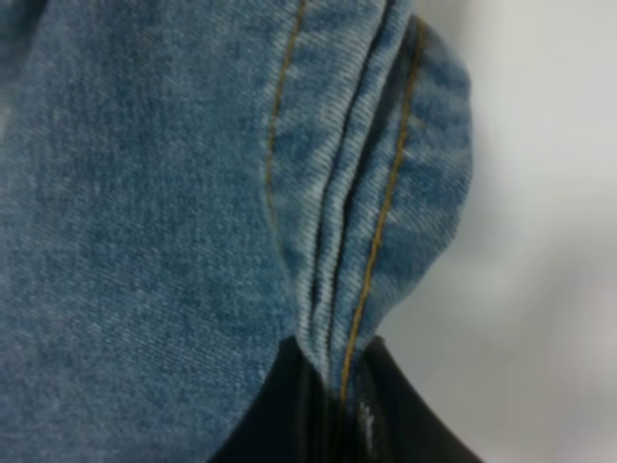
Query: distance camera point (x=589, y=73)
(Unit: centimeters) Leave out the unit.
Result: 23.8
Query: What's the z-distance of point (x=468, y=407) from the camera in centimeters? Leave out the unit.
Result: 26.4
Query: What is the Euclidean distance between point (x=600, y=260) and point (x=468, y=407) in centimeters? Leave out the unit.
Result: 8.7
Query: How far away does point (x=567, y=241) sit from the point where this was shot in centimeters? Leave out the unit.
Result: 25.6
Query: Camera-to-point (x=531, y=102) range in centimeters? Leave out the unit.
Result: 23.8
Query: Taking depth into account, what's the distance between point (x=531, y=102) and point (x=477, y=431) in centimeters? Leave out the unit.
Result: 14.6
